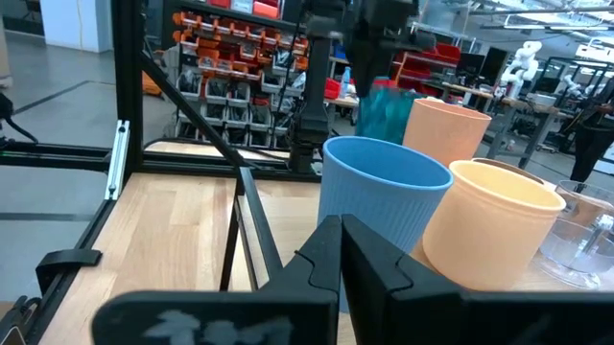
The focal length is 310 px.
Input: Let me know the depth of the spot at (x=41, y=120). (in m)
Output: 2.777 m
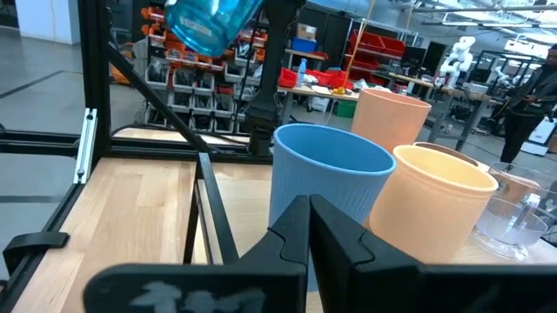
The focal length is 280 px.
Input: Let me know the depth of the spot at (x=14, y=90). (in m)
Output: 3.053 m
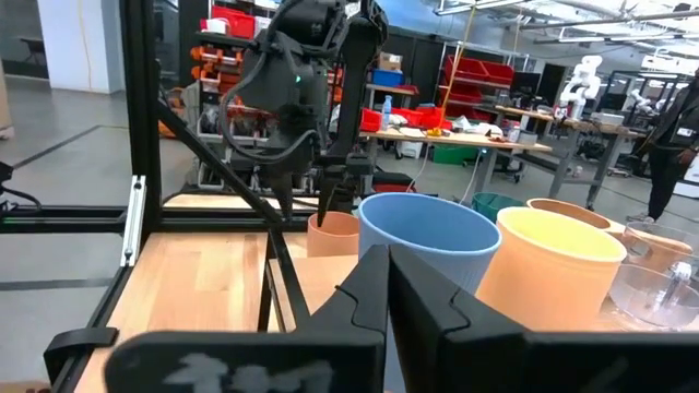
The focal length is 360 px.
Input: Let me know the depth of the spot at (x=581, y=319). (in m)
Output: 0.243 m
